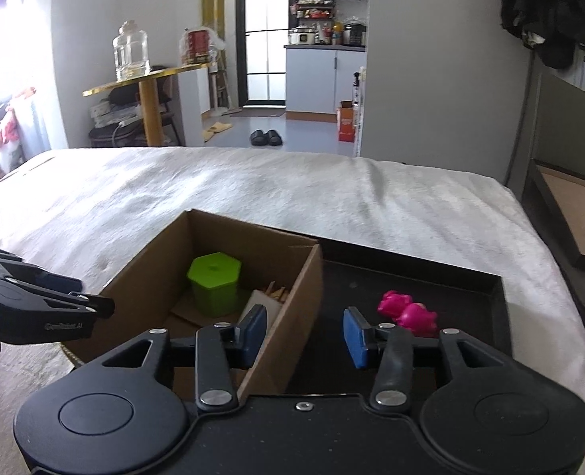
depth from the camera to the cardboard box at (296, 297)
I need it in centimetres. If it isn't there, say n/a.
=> Around 21.8 cm.
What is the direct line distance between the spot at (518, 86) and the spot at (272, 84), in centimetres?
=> My estimate is 253.6 cm.
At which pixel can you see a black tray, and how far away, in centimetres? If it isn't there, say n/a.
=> (496, 297), 29.4 cm
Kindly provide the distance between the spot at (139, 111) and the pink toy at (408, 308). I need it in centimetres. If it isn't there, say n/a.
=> Roughly 166.2 cm in a straight line.
